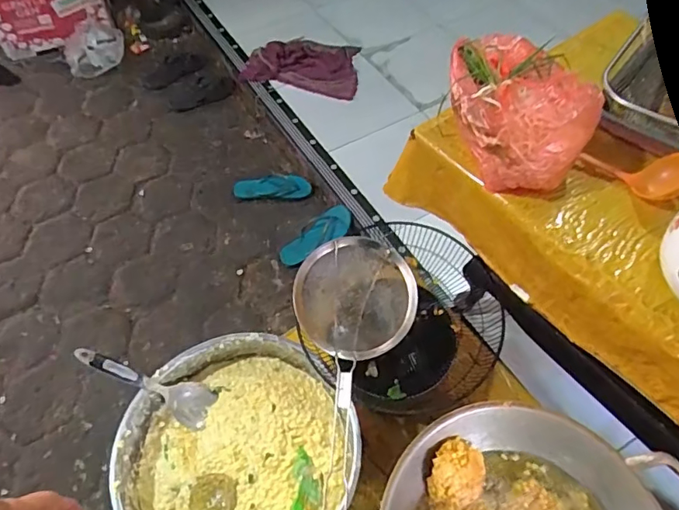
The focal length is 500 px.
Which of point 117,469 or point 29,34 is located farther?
point 29,34

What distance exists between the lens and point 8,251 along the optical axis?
157.4 centimetres

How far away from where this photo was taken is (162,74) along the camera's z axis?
2.035 m

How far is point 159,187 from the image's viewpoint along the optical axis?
1.701m

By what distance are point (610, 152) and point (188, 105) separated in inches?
60.83

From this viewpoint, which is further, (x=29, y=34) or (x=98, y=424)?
(x=29, y=34)

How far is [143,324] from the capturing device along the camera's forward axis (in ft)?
4.681

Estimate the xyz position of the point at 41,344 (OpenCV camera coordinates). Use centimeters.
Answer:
(-82.6, 24.7, 138.0)

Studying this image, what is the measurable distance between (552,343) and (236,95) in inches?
56.83

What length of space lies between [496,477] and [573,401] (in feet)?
2.013

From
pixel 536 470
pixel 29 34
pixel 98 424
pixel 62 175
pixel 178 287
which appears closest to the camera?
pixel 536 470

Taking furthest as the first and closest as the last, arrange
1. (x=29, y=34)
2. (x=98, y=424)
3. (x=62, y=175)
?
1. (x=29, y=34)
2. (x=62, y=175)
3. (x=98, y=424)

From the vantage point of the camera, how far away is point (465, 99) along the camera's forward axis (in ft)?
2.484

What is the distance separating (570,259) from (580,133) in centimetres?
17.9

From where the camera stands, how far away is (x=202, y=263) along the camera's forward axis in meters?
1.540

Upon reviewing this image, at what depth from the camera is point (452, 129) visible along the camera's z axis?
0.851 meters

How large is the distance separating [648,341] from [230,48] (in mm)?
1828

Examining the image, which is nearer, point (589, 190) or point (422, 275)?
point (589, 190)

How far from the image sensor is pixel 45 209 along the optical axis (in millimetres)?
1630

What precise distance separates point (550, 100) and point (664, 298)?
305 mm

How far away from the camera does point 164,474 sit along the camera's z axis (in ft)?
2.703

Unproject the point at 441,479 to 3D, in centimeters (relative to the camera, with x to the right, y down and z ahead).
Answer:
(14.0, 30.9, 69.4)

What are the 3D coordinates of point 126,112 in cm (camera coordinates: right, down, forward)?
(-81.7, -54.9, 190.6)
